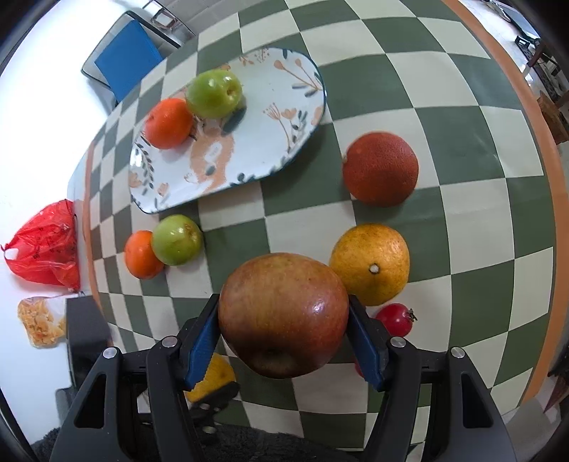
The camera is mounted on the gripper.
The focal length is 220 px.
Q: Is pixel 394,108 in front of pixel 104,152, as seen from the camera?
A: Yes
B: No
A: A
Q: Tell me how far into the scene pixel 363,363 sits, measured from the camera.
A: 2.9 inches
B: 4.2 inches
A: A
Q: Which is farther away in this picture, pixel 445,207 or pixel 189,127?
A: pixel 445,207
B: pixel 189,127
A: B
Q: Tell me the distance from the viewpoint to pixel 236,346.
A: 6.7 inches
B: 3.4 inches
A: B
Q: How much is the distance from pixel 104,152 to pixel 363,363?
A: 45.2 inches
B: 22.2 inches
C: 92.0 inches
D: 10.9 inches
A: B
